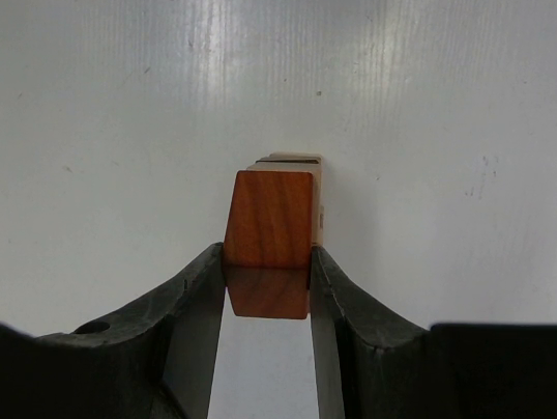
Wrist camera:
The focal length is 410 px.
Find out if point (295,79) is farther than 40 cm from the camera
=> no
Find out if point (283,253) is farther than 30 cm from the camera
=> no
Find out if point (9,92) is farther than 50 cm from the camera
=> no
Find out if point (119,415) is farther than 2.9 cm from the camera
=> yes
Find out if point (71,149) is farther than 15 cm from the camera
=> yes
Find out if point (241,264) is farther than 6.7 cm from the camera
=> yes
